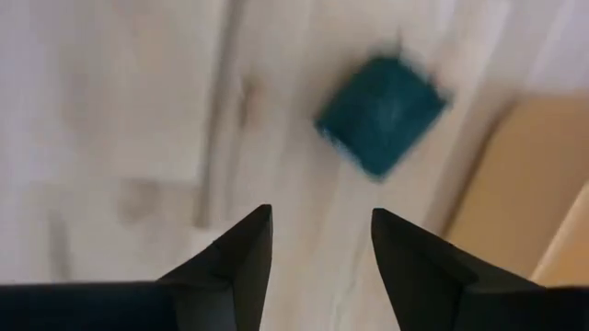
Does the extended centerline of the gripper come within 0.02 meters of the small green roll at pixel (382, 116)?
No
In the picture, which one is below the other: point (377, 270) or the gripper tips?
Point (377, 270).
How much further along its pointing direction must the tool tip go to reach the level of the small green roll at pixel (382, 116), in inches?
3 inches.
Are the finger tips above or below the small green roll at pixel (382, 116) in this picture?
Below.
